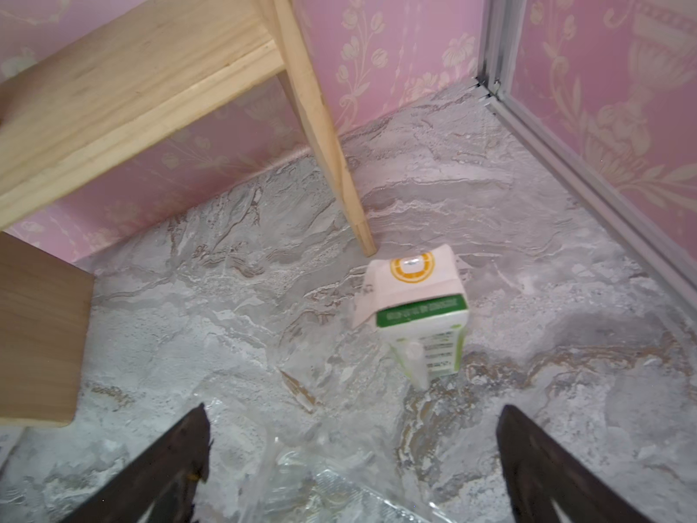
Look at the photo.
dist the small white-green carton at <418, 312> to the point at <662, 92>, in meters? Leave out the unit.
0.316
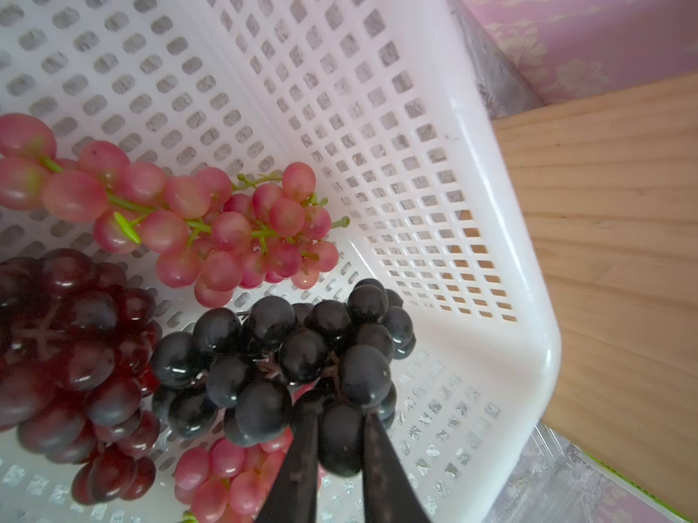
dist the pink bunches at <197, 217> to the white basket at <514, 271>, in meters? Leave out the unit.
0.155
